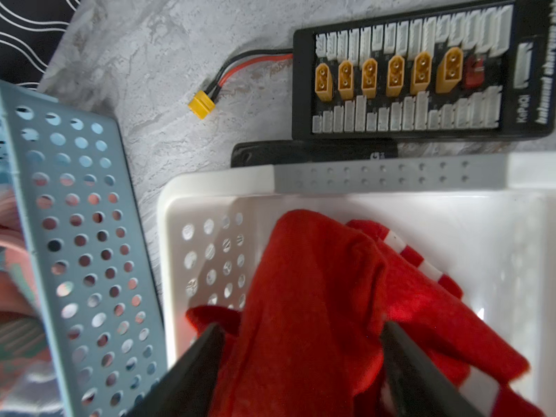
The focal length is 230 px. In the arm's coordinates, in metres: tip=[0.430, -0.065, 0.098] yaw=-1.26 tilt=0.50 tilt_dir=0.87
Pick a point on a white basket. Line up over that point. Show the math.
White basket: at (519, 222)
Spot straight below the gripper: (306, 337)
Offset right in the image ~ 0.110 m
Offset up in the image ~ 0.039 m
Image right, in the arm's axes = (cos(yaw), sin(yaw)) = (cos(-1.26), sin(-1.26)) = (0.306, -0.952)
Image up, in the arm's axes = (-sin(yaw), cos(yaw)) = (0.952, 0.306)
Move = offset right * image right + offset up * image up = 0.110 * (0.306, -0.952) + 0.039 * (0.952, 0.306) = (0.071, -0.093) m
Goal = tip + move = (0.430, -0.065) + (0.071, -0.093) = (0.501, -0.158) m
Length of the move = sqrt(0.071**2 + (-0.093)**2) = 0.117 m
Already lined up (within 0.02 m)? 0.117 >= 0.02, so no
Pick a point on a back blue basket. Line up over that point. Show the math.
Back blue basket: at (51, 149)
Spot straight below the gripper: (306, 337)
Offset right in the image ~ -0.201 m
Offset up in the image ~ 0.083 m
Image right, in the arm's axes = (cos(yaw), sin(yaw)) = (cos(-1.26), sin(-1.26)) = (0.306, -0.952)
Image up, in the arm's axes = (-sin(yaw), cos(yaw)) = (0.952, 0.306)
Move = offset right * image right + offset up * image up = -0.201 * (0.306, -0.952) + 0.083 * (0.952, 0.306) = (0.018, 0.217) m
Goal = tip + move = (0.430, -0.065) + (0.018, 0.217) = (0.448, 0.152) m
Length of the move = sqrt(0.018**2 + 0.217**2) = 0.218 m
Already lined up (within 0.02 m)? 0.218 >= 0.02, so no
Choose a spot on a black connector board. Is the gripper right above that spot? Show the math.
Black connector board: at (452, 73)
Spot straight below the gripper: (306, 337)
Offset right in the image ~ 0.065 m
Offset up in the image ~ 0.115 m
Image right, in the arm's axes = (cos(yaw), sin(yaw)) = (cos(-1.26), sin(-1.26)) = (0.306, -0.952)
Image up, in the arm's axes = (-sin(yaw), cos(yaw)) = (0.952, 0.306)
Move = offset right * image right + offset up * image up = 0.065 * (0.306, -0.952) + 0.115 * (0.952, 0.306) = (0.129, -0.027) m
Goal = tip + move = (0.430, -0.065) + (0.129, -0.027) = (0.559, -0.092) m
Length of the move = sqrt(0.129**2 + (-0.027)**2) = 0.132 m
Lined up (within 0.02 m)? 0.132 >= 0.02, so no
